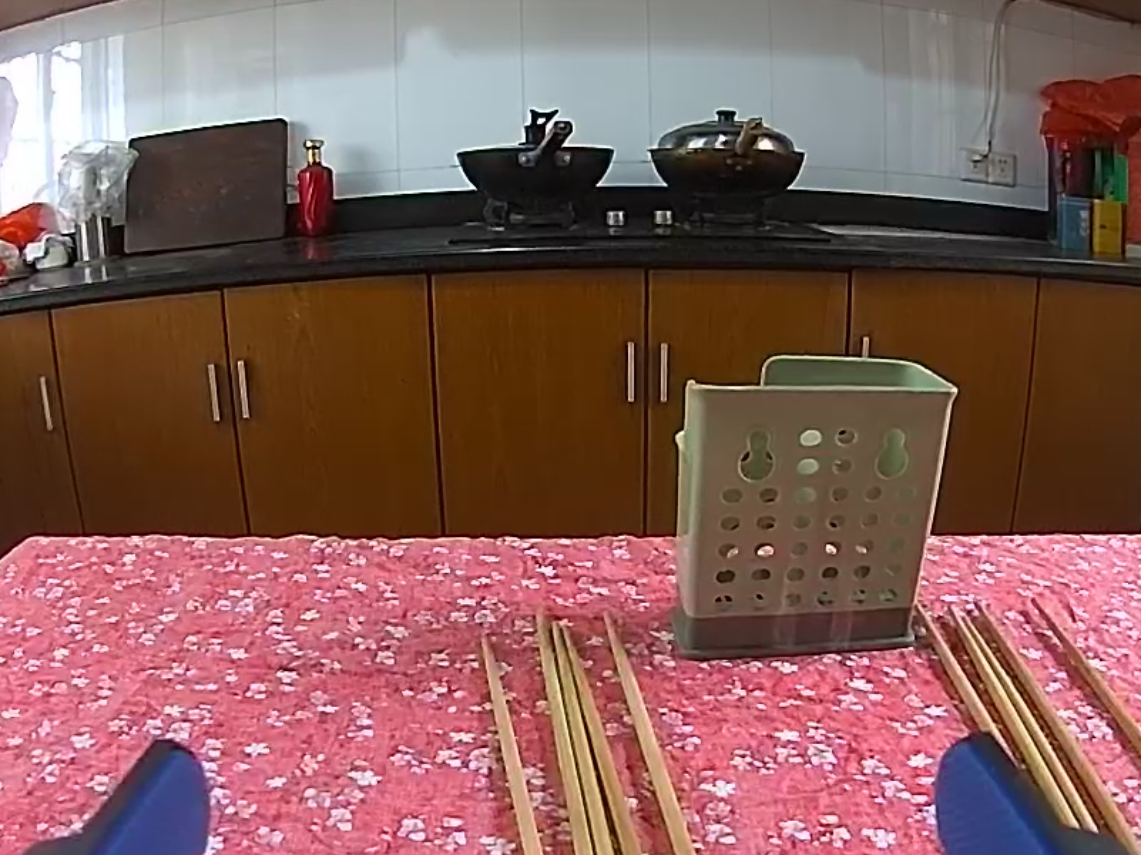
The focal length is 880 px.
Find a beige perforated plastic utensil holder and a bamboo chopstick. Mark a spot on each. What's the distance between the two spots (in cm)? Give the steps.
Beige perforated plastic utensil holder: at (806, 479), depth ~ 38.9 cm
Bamboo chopstick: at (506, 736), depth ~ 35.5 cm
Difference across the image ~ 17.2 cm
Depth difference = 38.9 - 35.5 = 3.4 cm
Total distance = sqrt(difference across the image**2 + depth difference**2) = sqrt(17.2**2 + 3.4**2) = 17.5 cm
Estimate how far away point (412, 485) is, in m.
1.52
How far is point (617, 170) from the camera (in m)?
1.86
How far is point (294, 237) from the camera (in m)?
1.81
